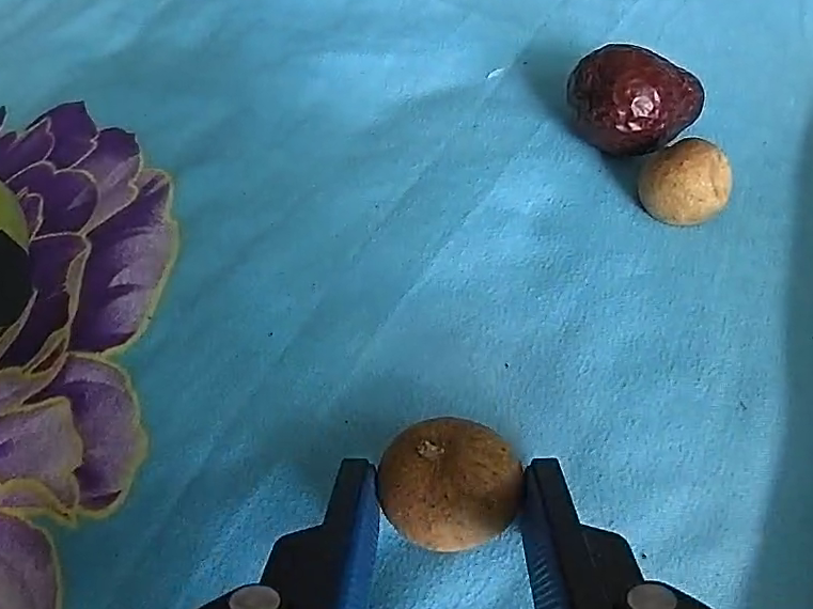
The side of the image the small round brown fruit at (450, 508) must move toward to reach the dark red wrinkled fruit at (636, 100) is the right.
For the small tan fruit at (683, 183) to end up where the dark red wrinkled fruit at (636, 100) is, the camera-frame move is 0.9 cm left, 2.4 cm up and 0.9 cm forward.
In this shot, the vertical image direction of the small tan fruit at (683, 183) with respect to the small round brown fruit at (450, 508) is up.
